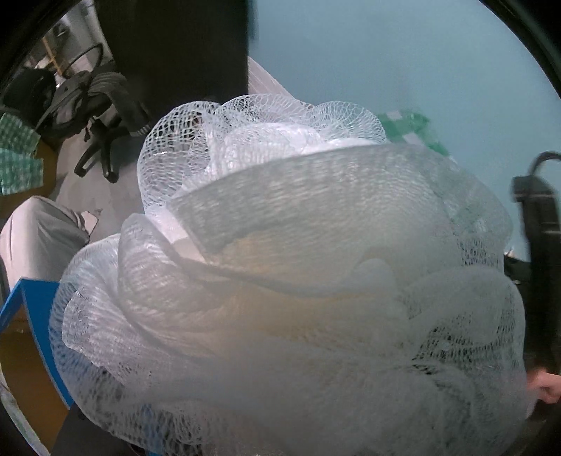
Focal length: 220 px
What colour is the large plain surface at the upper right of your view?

Light blue

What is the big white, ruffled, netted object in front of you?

A mesh bath pouf

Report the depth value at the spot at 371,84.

Roughly 34.4 cm

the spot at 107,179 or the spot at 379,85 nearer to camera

The spot at 379,85

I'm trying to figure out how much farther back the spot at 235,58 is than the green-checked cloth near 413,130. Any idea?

Roughly 37.2 cm

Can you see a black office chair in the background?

Yes, there is a black office chair at the upper left.

